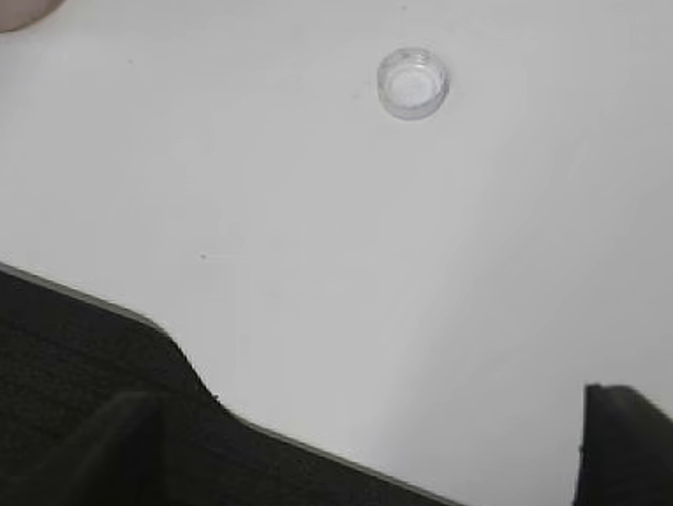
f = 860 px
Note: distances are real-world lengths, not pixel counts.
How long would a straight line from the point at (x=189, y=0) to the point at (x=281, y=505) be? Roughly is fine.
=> 796 mm.
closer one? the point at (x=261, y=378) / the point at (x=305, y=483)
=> The point at (x=261, y=378).
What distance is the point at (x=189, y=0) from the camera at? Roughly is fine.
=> 408 mm.
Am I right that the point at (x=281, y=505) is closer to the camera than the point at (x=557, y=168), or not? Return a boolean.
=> False
